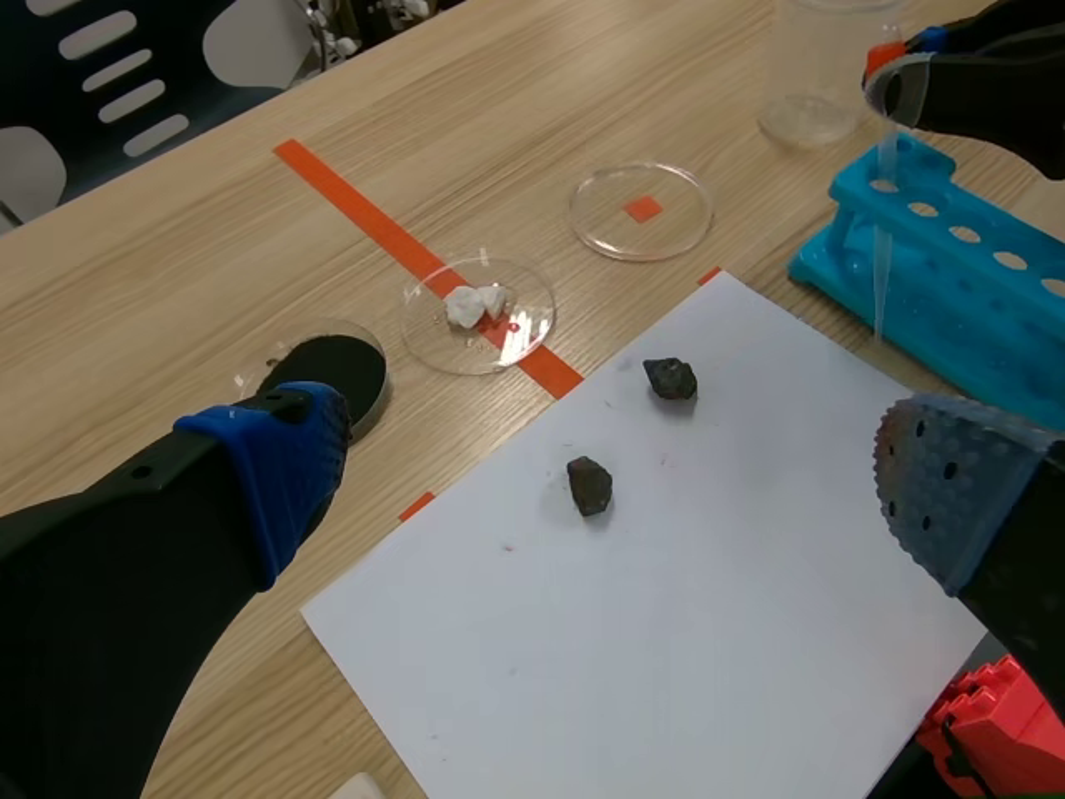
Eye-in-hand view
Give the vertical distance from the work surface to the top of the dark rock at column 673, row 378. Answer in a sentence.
It reaches 1.8 centimeters.
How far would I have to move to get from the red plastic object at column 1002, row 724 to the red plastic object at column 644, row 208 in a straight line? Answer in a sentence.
It's about 32.7 centimeters.
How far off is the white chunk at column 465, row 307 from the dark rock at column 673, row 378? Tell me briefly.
approx 12.5 centimeters
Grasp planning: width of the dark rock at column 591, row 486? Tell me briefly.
Somewhere near 1.9 centimeters.
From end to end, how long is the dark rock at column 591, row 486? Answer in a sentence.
I'd say 2.8 centimeters.
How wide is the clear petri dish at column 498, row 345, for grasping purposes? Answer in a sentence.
It measures about 9.2 centimeters.
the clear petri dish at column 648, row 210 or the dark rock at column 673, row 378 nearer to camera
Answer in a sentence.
The dark rock is in front.
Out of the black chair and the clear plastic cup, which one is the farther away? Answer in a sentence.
That's the black chair.
